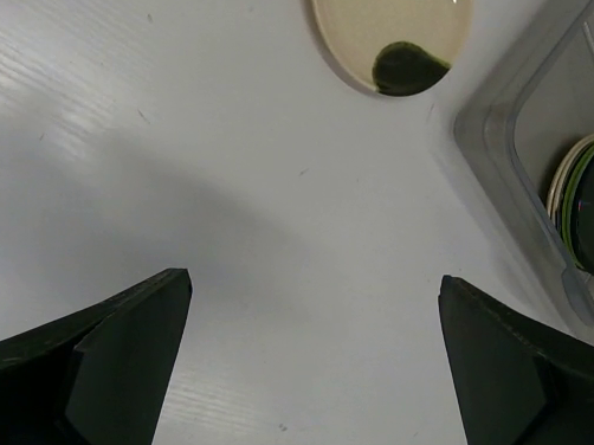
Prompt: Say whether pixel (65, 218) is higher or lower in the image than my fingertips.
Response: higher

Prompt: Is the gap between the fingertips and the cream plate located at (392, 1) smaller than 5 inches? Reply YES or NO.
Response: NO

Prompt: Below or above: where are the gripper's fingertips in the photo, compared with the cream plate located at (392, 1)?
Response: below

